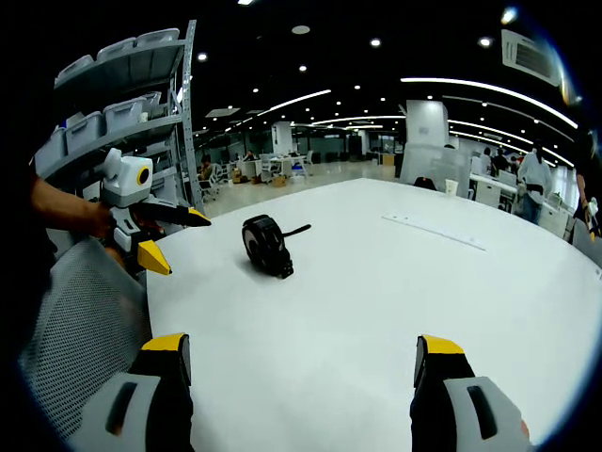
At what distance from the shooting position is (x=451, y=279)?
10.18 inches

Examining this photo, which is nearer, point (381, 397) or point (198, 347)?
point (381, 397)

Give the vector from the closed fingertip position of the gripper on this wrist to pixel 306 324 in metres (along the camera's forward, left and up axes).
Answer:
(0.096, 0.002, -0.038)

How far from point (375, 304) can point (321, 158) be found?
5.628 m

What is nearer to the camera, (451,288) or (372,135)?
(451,288)

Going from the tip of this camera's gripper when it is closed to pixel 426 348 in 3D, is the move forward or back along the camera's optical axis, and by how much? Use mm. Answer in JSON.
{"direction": "back", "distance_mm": 46}

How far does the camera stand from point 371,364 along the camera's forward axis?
16.3 centimetres

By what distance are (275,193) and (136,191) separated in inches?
147.87

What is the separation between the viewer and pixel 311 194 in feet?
2.547

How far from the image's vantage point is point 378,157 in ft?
16.643

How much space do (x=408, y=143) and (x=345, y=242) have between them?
1053 mm

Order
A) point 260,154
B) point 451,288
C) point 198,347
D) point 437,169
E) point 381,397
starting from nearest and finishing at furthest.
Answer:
point 381,397, point 198,347, point 451,288, point 437,169, point 260,154

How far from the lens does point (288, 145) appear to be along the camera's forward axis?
5399mm

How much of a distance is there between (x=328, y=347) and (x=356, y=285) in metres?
0.112

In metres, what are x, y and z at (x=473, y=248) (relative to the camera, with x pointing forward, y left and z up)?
(0.333, -0.388, -0.018)

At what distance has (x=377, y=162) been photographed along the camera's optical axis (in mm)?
5173

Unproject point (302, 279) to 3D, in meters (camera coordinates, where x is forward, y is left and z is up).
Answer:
(0.301, 0.003, -0.060)

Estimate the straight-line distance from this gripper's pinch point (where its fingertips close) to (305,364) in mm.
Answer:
78

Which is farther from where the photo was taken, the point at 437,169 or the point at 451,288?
the point at 437,169

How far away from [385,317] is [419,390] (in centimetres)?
16.4

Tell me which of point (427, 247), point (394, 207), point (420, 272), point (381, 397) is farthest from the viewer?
point (394, 207)

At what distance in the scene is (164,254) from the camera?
0.407m

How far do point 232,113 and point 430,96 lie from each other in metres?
5.246

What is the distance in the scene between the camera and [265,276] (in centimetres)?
31.4

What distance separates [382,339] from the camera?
0.620 feet

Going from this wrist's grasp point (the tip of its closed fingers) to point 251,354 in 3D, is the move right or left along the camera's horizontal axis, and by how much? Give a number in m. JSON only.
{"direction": "left", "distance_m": 0.060}

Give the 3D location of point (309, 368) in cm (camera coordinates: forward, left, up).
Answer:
(16.7, -0.6, -12.6)
